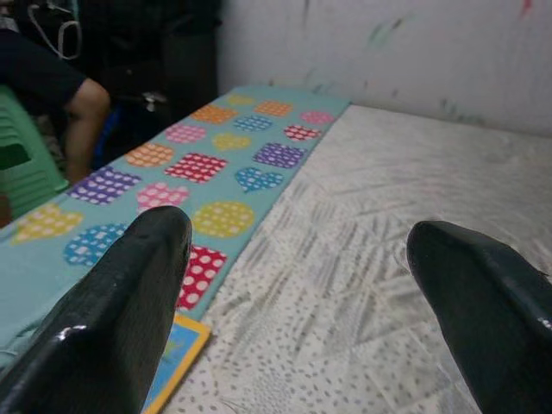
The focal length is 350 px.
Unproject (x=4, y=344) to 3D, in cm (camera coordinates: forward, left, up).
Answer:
(48.2, 38.0, -18.8)

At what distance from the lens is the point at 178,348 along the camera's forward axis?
1.635 ft

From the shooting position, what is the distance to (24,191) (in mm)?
1167

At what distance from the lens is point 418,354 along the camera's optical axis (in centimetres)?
52.0

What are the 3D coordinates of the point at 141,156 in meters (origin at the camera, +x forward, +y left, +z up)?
(0.974, 0.386, 0.144)

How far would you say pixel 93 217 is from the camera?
0.75 m

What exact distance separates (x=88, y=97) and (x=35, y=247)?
676mm

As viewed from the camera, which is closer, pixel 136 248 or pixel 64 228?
pixel 136 248

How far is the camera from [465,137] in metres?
1.24

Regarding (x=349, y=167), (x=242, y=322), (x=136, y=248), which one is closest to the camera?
(x=136, y=248)

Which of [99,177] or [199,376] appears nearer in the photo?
[199,376]

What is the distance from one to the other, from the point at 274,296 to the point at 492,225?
551 mm

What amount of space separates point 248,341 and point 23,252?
46.9 cm

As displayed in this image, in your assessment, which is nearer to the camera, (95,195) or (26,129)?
(95,195)

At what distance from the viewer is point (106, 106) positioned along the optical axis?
121.0 cm

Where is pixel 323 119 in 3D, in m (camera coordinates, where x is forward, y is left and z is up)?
(1.275, -0.156, 0.323)

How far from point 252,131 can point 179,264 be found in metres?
1.08

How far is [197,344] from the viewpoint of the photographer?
505 mm

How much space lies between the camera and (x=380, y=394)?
46.9 centimetres

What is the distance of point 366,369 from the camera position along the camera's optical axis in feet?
1.63

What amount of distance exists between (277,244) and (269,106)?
78.0 cm

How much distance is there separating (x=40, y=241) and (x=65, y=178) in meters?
0.69

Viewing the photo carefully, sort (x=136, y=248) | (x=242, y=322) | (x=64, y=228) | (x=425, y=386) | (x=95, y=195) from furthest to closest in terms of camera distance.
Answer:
1. (x=95, y=195)
2. (x=64, y=228)
3. (x=242, y=322)
4. (x=425, y=386)
5. (x=136, y=248)
